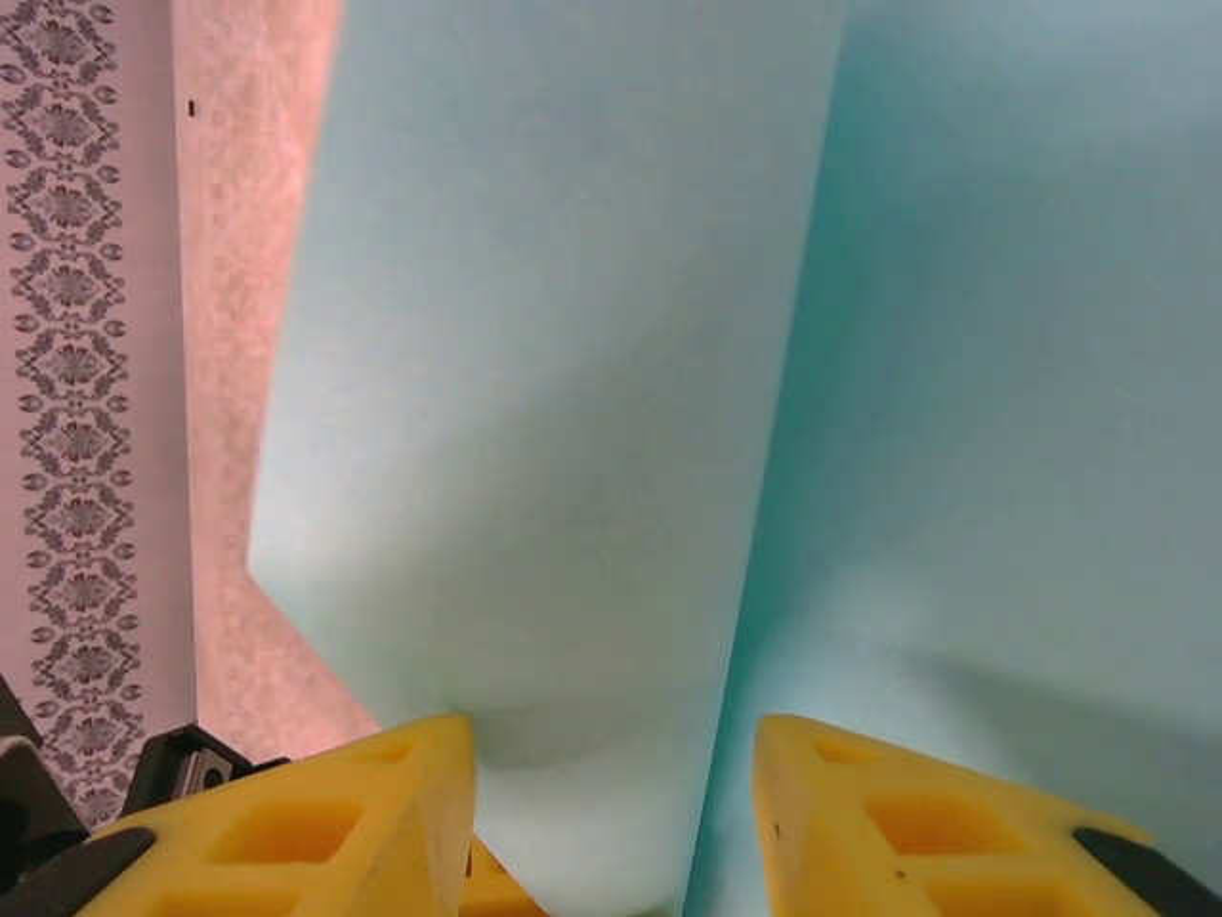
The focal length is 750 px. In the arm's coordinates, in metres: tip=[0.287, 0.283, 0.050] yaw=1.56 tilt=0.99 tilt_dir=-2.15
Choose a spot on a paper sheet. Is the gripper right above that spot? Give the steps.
Paper sheet: pixel (548, 249)
Spot straight below the gripper: (809, 694)
Gap right in the picture ≈ 0.001 m
Gap up in the picture ≈ 0.060 m
Picture right, in the arm's axes = (cos(yaw), sin(yaw)) = (cos(1.56), sin(1.56)) = (0.011, 1.000)
Picture up, in the arm's axes = (-sin(yaw), cos(yaw)) = (-1.000, 0.011)
Move = gap right * picture right + gap up * picture up = 0.001 * (0.011, 1.000) + 0.060 * (-1.000, 0.011) = (-0.060, 0.002) m
Target = tip + move = (0.287, 0.283) + (-0.060, 0.002) = (0.227, 0.285) m
Distance to move = sqrt((-0.060)^2 + 0.002^2) = 0.060 m
Lined up (within 0.02 m)? 0.060 >= 0.02, so no
